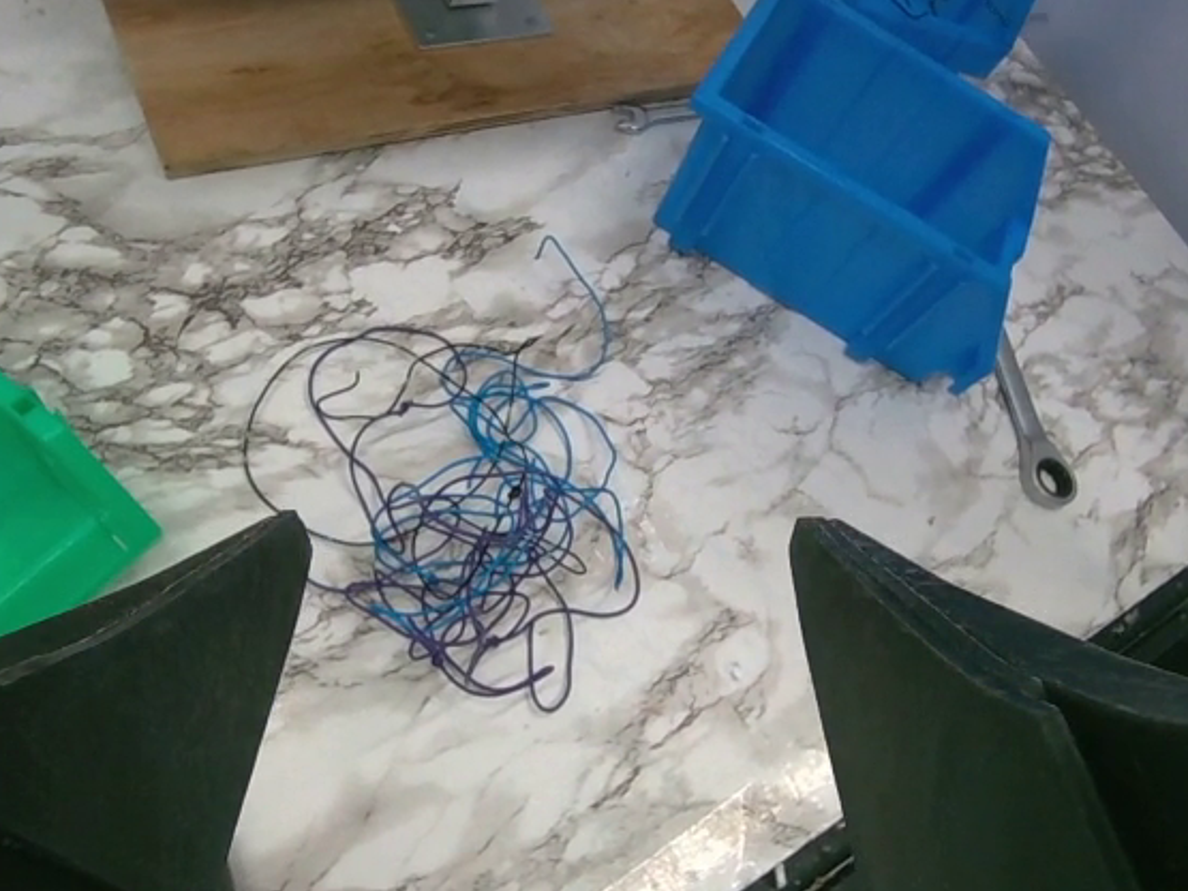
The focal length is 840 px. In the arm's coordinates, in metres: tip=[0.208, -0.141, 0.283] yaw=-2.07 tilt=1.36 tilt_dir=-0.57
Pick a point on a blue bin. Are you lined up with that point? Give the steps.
Blue bin: pixel (833, 210)
Spot straight below the gripper: (415, 736)
Offset right in the image ≈ 0.200 m
Offset up in the image ≈ 0.275 m
Image right, in the arm's axes = (cos(yaw), sin(yaw)) = (cos(-2.07), sin(-2.07)) = (-0.479, -0.878)
Image up, in the arm's axes = (-sin(yaw), cos(yaw)) = (0.878, -0.479)
Move = offset right · image right + offset up · image up = 0.200 · (-0.479, -0.878) + 0.275 · (0.878, -0.479) = (0.146, -0.307) m
Goal = tip + move = (0.208, -0.141) + (0.146, -0.307) = (0.354, -0.448) m
Length of the move = √(0.146² + (-0.307)²) = 0.340 m
Lined up (within 0.02 m)? 0.340 ≥ 0.02, so no
